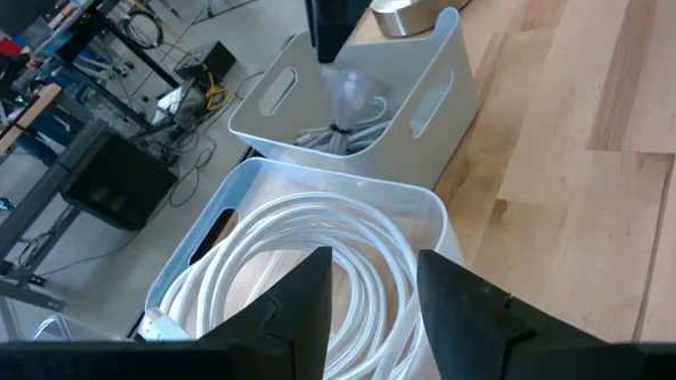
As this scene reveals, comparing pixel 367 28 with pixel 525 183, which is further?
pixel 367 28

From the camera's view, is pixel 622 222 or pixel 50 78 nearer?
pixel 622 222

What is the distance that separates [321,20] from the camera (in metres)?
0.257

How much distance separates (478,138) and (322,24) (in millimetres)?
144

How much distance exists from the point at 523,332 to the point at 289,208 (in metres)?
0.200

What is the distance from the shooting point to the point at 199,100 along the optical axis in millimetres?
3152

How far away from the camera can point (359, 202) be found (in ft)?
0.785

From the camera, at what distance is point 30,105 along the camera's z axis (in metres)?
2.288

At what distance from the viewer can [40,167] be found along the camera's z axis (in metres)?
2.639

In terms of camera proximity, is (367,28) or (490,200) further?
(367,28)

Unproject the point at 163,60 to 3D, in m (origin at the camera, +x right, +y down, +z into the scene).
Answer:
(-1.703, -1.270, 3.668)

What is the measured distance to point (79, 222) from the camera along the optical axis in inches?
121.11

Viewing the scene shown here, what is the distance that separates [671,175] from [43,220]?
338.4 cm

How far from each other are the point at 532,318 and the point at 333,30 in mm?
244

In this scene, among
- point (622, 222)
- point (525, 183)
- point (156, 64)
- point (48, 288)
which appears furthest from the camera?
point (156, 64)

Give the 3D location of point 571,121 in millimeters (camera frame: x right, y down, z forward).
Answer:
(160, -47, 253)

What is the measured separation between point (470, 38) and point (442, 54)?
0.489 feet

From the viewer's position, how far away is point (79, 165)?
88.46 inches

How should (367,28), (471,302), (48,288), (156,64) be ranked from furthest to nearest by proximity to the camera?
1. (156,64)
2. (48,288)
3. (367,28)
4. (471,302)

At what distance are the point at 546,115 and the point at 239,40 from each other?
12.272 feet

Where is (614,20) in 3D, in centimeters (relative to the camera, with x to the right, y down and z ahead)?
(20.9, -12.9, 28.0)

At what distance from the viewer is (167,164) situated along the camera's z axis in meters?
2.757

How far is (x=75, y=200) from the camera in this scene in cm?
222.4
